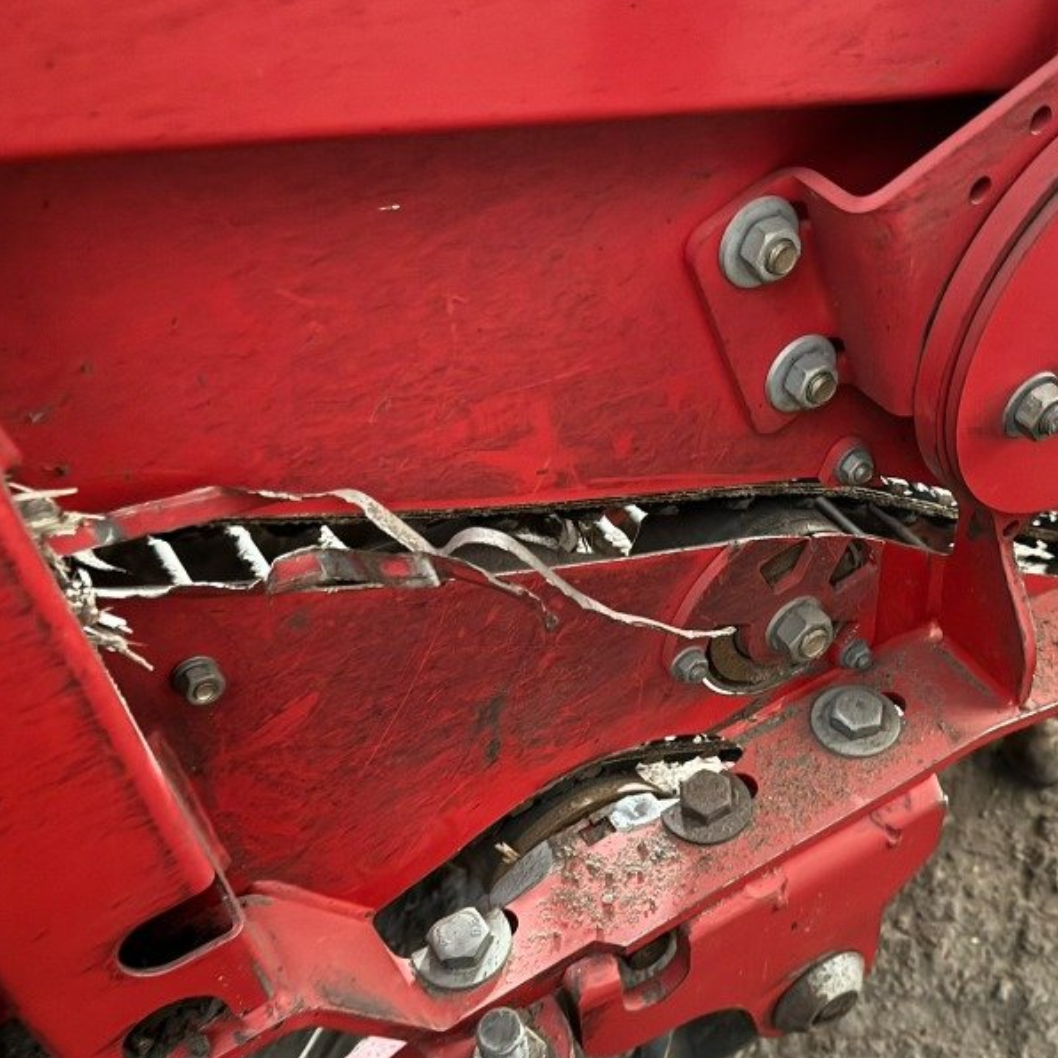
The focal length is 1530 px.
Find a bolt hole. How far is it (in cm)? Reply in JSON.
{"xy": [180, 931], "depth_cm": 58.7}
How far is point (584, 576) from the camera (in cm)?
64.4
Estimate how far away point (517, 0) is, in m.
0.470
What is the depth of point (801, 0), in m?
0.509
